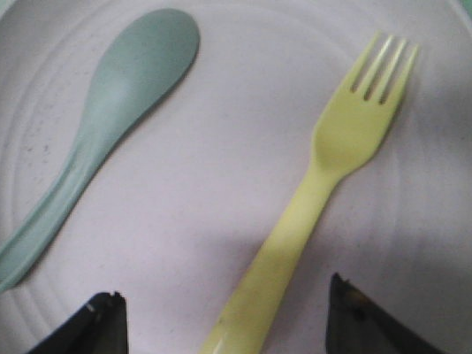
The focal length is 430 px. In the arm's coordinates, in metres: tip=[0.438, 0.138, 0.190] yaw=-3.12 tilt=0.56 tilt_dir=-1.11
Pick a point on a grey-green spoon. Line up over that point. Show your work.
Grey-green spoon: pixel (148, 57)
Going straight down, the gripper lands at: (261, 304)
Error right in the image: about -0.042 m
Error up in the image: about 0.102 m
Image right, in the arm's axes = (cos(yaw), sin(yaw)) = (cos(-3.12), sin(-3.12)) = (-1.000, -0.022)
Image up, in the arm's axes = (-sin(yaw), cos(yaw)) = (0.022, -1.000)
Move = error right * image right + error up * image up = -0.042 * (-1.000, -0.022) + 0.102 * (0.022, -1.000) = (0.044, -0.101) m
New position = tip + move = (0.438, 0.138) + (0.044, -0.101) = (0.482, 0.037) m
Length of the move = sqrt(0.044^2 + (-0.101)^2) = 0.110 m
Lined up to begin with (within 0.02 m)? 0.110 >= 0.02, so no
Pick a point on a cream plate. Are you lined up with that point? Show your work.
Cream plate: pixel (166, 229)
Going straight down, the gripper lands at: (261, 304)
Error right in the image: about -0.041 m
Error up in the image: about 0.031 m
Image right, in the arm's axes = (cos(yaw), sin(yaw)) = (cos(-3.12), sin(-3.12)) = (-1.000, -0.022)
Image up, in the arm's axes = (-sin(yaw), cos(yaw)) = (0.022, -1.000)
Move = error right * image right + error up * image up = -0.041 * (-1.000, -0.022) + 0.031 * (0.022, -1.000) = (0.042, -0.030) m
New position = tip + move = (0.438, 0.138) + (0.042, -0.030) = (0.480, 0.108) m
Length of the move = sqrt(0.042^2 + (-0.030)^2) = 0.052 m
Lined up (within 0.02 m)? 0.052 >= 0.02, so no
